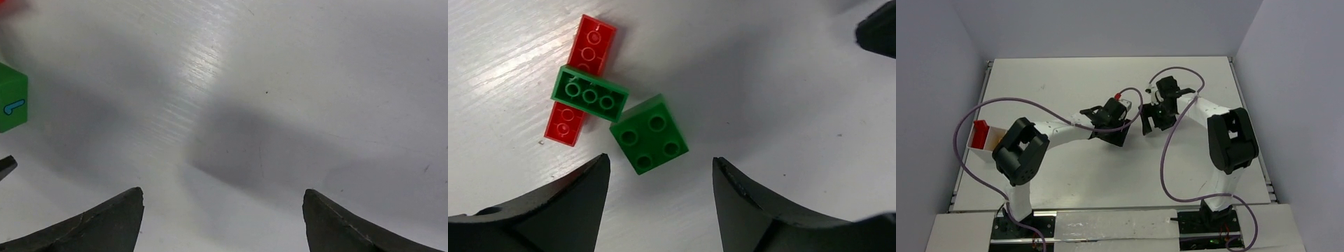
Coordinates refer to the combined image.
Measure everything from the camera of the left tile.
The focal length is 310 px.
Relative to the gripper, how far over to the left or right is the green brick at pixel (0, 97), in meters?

0.119 meters to the left.

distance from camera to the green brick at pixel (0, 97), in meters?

0.161 meters.

